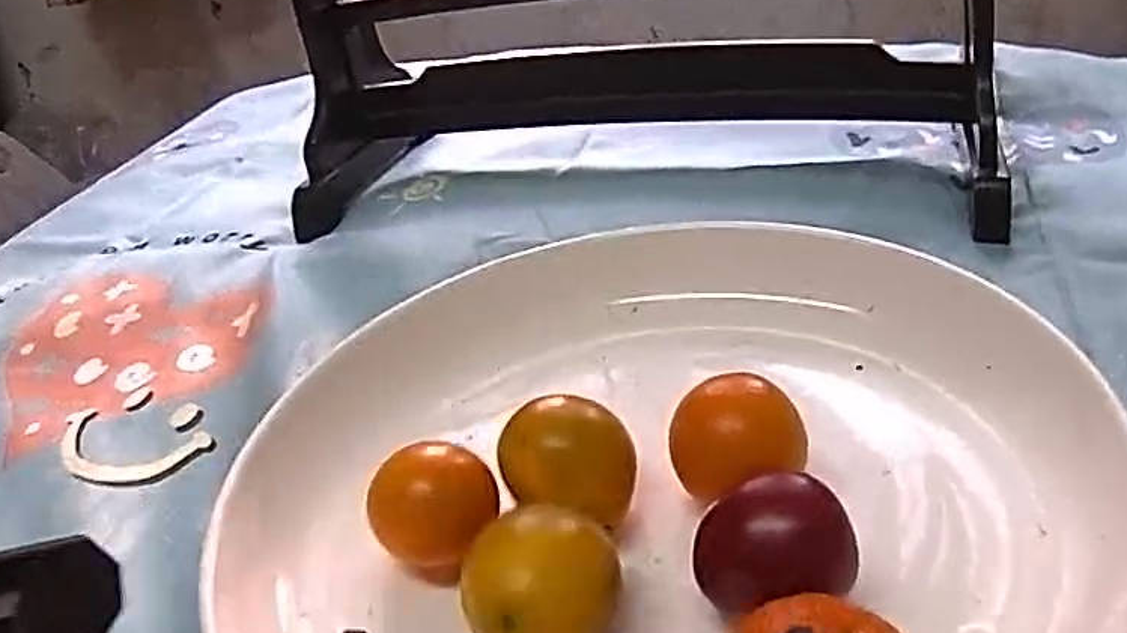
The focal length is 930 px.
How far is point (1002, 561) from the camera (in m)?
0.23
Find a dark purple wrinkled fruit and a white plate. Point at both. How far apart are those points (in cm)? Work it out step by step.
Dark purple wrinkled fruit: at (775, 539), depth ≈ 20.6 cm
White plate: at (984, 457), depth ≈ 25.6 cm
Gap across the image ≈ 7.7 cm
Depth gap = 25.6 − 20.6 = 5.0 cm
Straight-line distance = √(gap across the image² + depth gap²) = √(7.7² + 5.0²) = 9.2 cm
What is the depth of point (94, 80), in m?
1.32
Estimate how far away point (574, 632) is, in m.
0.21
